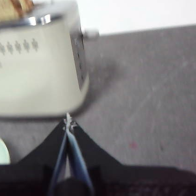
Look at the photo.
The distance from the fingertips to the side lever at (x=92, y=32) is 28 centimeters.
